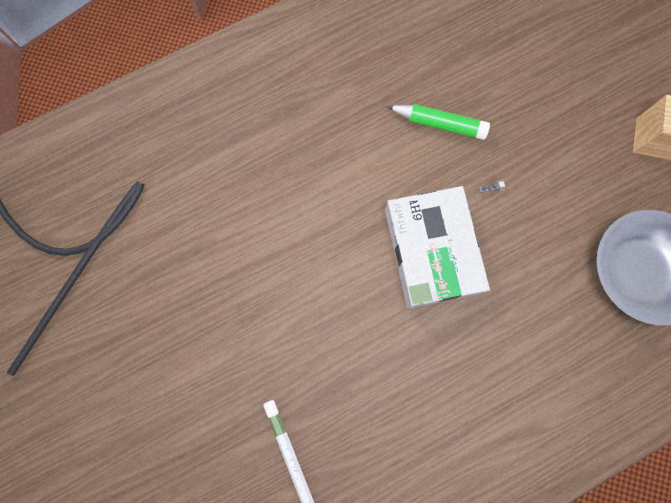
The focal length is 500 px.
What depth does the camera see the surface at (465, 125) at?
0.429 metres
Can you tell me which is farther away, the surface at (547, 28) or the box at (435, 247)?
the surface at (547, 28)
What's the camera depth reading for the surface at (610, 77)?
0.451 metres
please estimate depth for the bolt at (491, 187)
0.426 metres
